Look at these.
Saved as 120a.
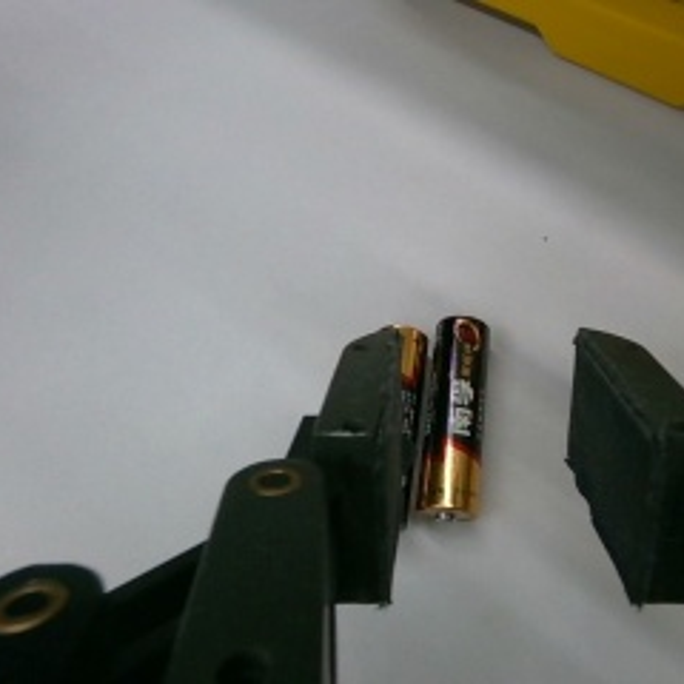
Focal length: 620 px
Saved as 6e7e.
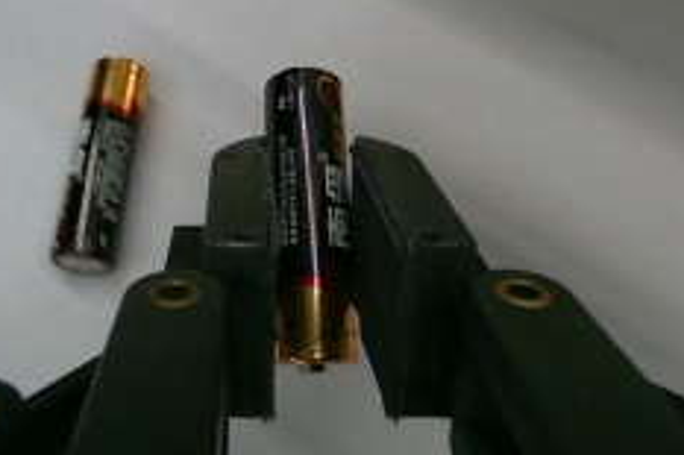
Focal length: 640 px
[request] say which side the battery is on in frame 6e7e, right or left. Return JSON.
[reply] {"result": "left"}
